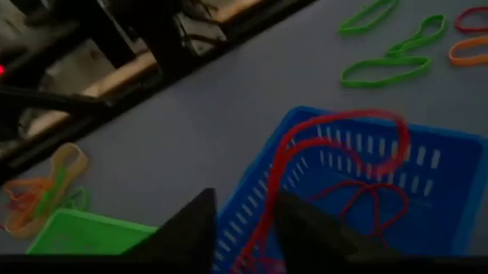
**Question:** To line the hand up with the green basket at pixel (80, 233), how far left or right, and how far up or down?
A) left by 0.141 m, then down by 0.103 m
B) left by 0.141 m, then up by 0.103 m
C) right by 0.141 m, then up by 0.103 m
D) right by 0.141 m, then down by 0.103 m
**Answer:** A

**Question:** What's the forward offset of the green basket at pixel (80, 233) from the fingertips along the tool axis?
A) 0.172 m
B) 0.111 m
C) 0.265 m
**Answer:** B

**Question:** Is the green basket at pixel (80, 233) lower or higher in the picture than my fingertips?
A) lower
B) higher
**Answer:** A

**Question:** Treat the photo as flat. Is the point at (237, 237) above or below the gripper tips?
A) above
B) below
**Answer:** B

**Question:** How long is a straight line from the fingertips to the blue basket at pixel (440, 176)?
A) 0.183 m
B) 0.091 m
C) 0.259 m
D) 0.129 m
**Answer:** D

